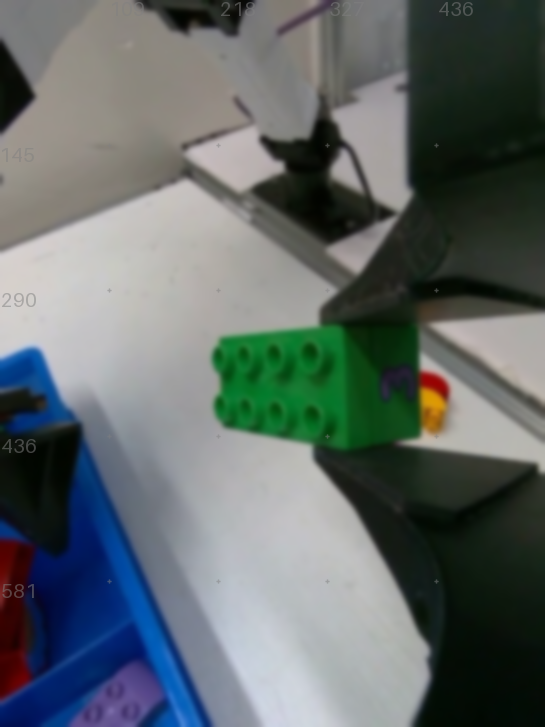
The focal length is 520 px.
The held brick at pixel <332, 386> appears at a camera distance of one hundred thirty-one millimetres.
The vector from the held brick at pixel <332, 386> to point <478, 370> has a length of four hundred millimetres.
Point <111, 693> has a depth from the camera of three hundred eight millimetres.
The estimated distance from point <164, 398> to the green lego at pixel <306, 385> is three hundred eighty-three millimetres.
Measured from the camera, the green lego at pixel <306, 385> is one hundred thirty-nine millimetres away.
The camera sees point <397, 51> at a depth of one thousand eighty-four millimetres.
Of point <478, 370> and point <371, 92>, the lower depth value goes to point <478, 370>.
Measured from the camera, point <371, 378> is one hundred thirty-three millimetres away.
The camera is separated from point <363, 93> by one thousand eight millimetres.
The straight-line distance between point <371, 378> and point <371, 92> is one thousand forty-three millimetres.
